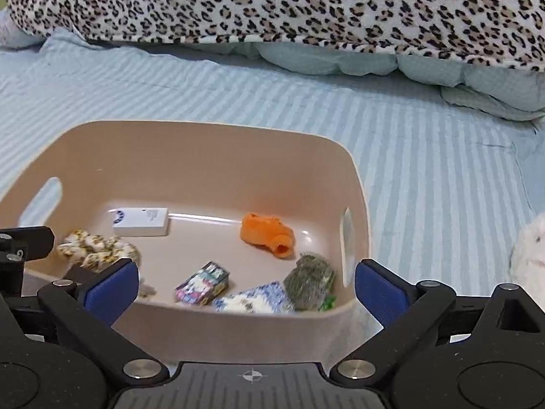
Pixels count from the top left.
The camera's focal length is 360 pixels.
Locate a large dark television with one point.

not in frame

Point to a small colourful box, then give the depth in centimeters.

column 202, row 283, 31.7 cm

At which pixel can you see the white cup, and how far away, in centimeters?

not found

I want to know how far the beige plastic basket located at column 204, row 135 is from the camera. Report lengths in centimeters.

36.1

